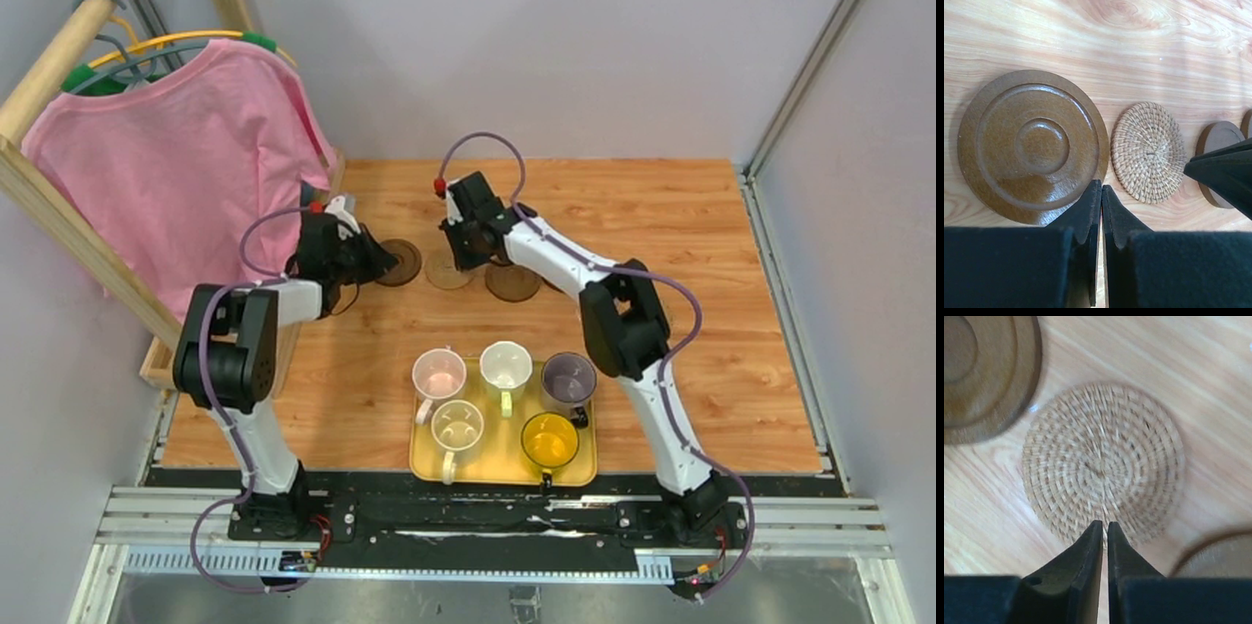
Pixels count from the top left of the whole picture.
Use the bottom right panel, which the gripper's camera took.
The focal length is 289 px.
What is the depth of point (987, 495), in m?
0.186
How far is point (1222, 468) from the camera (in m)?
0.164
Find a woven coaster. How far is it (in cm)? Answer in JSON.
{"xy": [1103, 459], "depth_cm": 16.6}
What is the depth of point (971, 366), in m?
0.162
